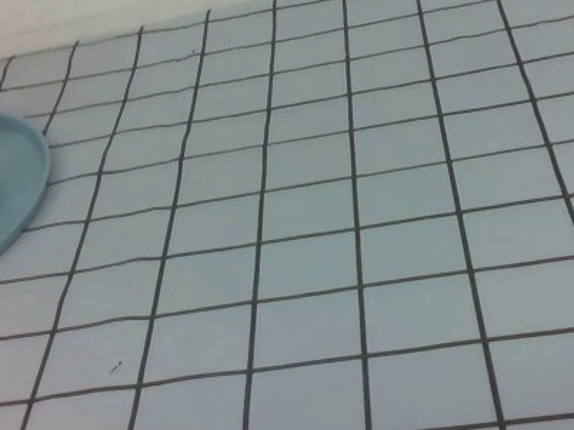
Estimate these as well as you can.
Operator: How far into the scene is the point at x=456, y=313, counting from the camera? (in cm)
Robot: 37.1
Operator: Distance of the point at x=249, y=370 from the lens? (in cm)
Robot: 37.1
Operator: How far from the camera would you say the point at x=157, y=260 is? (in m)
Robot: 0.435
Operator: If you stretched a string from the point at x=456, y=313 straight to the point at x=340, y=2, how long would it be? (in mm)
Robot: 293
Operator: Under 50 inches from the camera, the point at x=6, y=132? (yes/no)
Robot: Yes.
